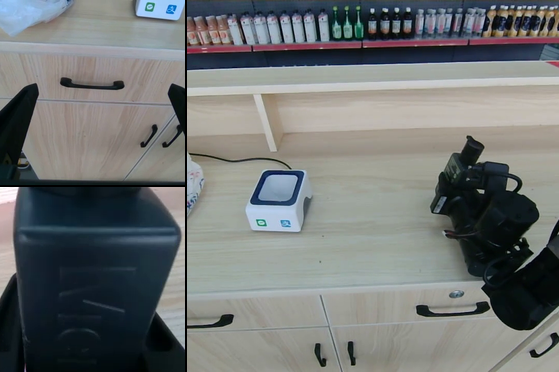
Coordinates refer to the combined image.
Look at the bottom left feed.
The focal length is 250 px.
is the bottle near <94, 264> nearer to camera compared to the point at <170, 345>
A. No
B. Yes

B

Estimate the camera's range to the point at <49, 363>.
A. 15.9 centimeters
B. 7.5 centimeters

B

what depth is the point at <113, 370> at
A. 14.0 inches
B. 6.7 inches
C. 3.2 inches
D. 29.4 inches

C

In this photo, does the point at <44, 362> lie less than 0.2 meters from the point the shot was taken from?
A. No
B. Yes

B

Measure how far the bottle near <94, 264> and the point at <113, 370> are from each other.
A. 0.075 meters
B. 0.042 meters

B

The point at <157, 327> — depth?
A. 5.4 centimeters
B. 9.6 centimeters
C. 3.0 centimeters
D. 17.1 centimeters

B

